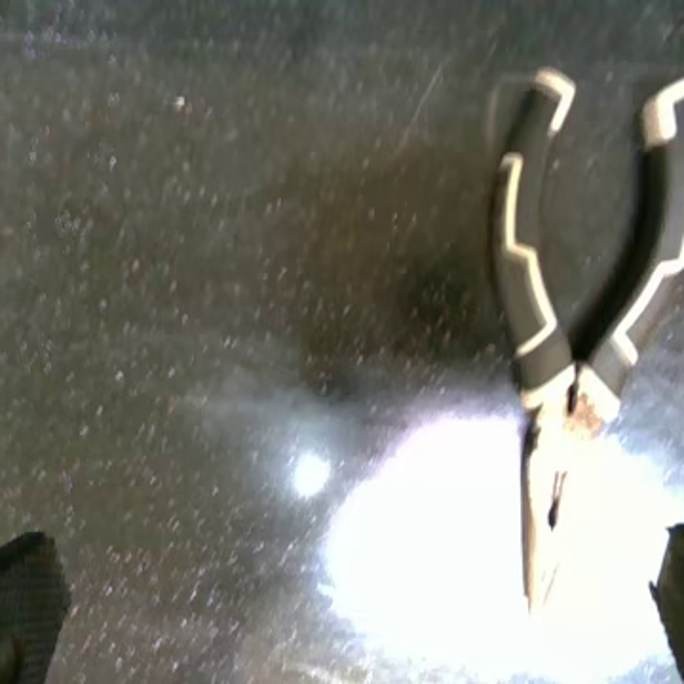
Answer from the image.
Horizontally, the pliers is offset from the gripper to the right.
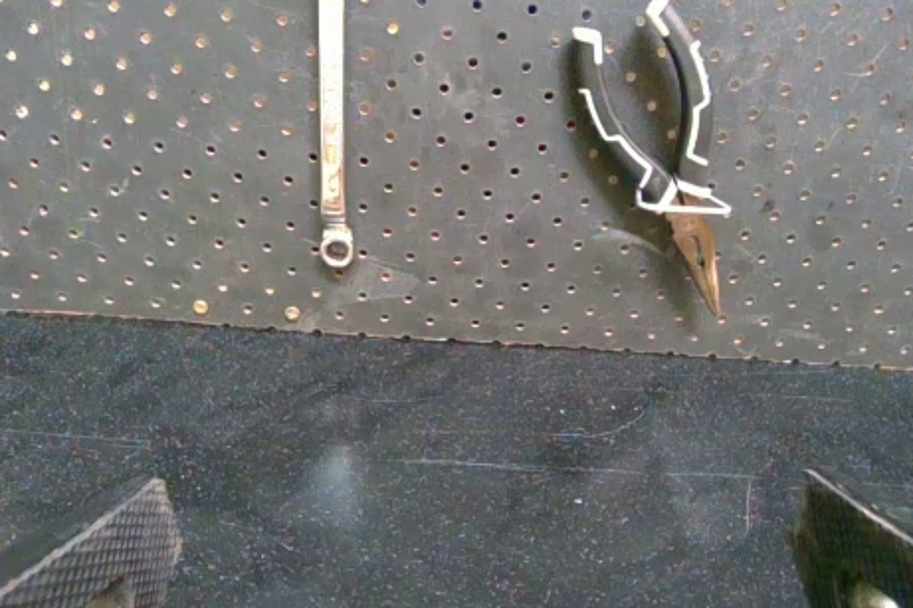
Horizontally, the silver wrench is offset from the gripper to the left.
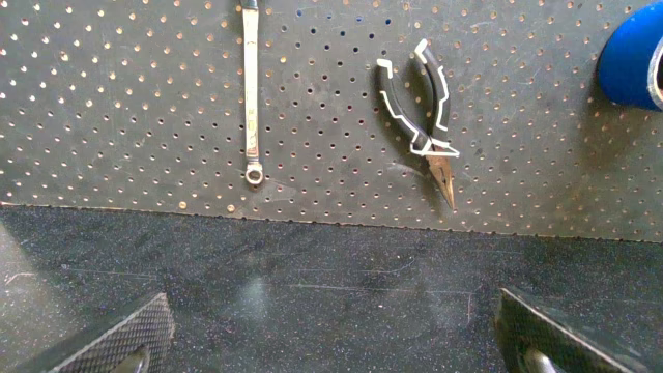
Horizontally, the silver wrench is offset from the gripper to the left.
